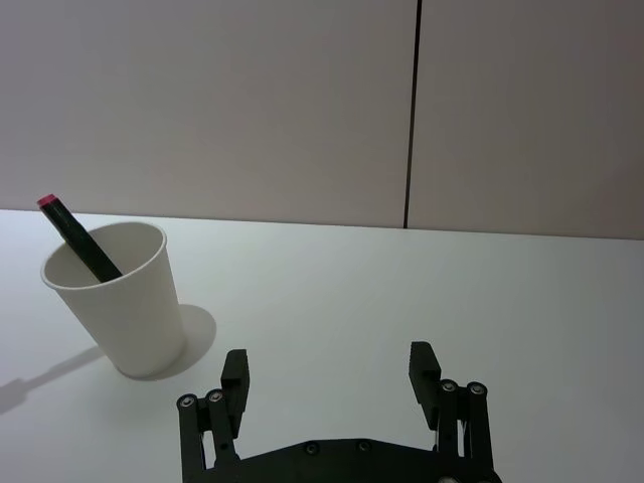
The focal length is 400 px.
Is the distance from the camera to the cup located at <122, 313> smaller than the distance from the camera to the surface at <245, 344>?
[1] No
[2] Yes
[2]
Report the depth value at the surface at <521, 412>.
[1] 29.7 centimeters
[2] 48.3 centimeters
[1]
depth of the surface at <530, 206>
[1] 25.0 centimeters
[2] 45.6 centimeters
[2]
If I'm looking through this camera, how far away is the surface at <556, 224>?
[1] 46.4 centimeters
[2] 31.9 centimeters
[1]
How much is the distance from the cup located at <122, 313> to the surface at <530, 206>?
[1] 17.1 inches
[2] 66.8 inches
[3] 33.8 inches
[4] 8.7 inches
[1]
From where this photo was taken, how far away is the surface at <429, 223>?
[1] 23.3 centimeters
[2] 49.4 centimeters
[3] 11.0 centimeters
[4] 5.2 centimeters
[2]
